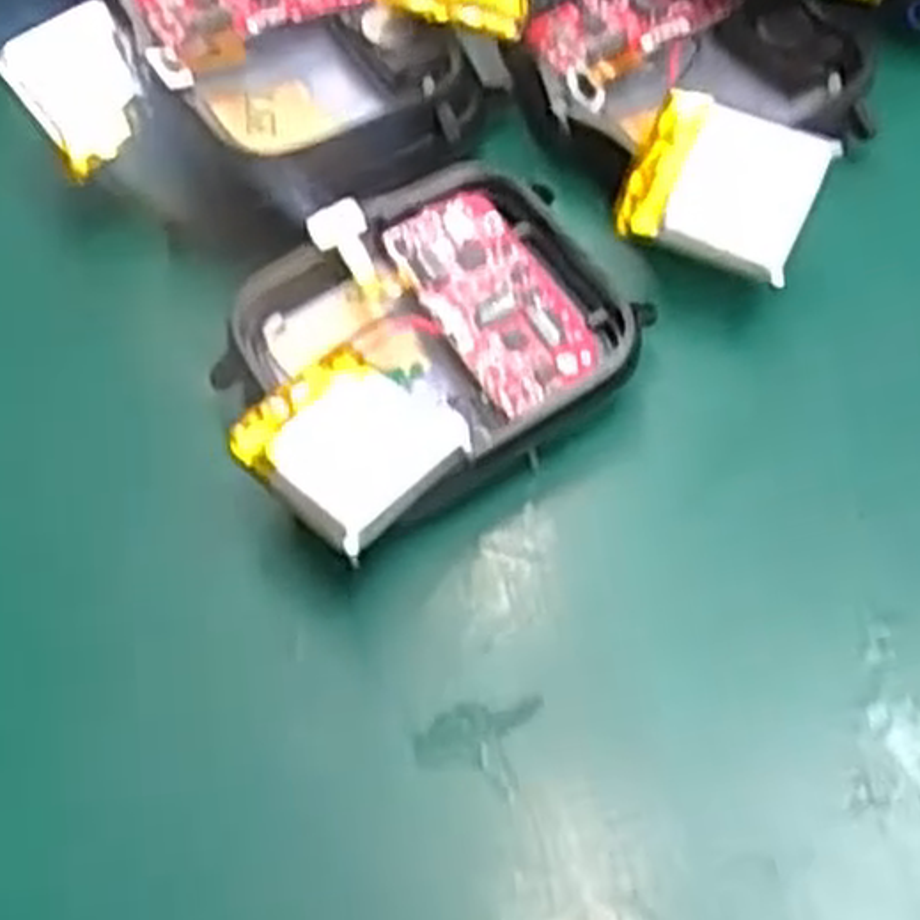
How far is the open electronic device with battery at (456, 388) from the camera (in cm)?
16.6
